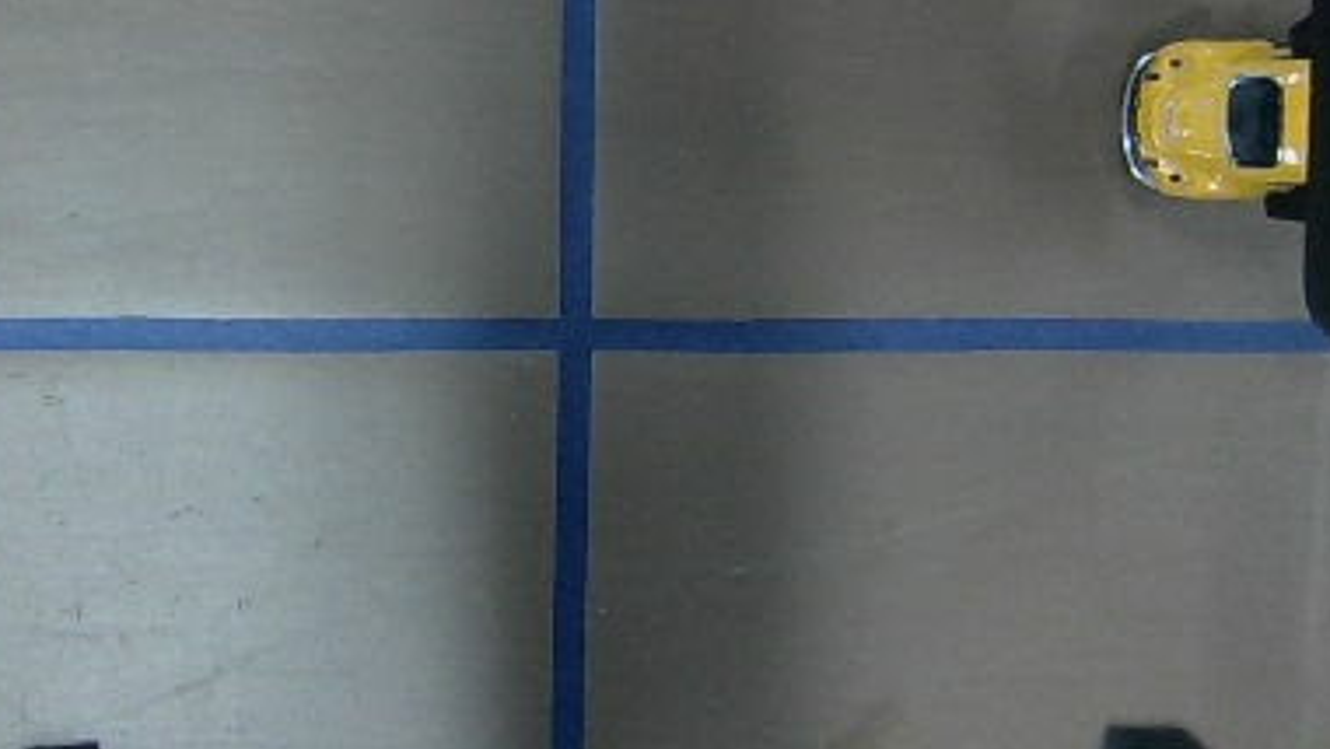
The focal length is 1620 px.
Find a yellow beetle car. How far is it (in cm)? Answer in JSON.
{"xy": [1212, 103], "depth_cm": 44.8}
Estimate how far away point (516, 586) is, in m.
0.503
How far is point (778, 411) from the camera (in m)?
0.503
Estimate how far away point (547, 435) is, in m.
0.500
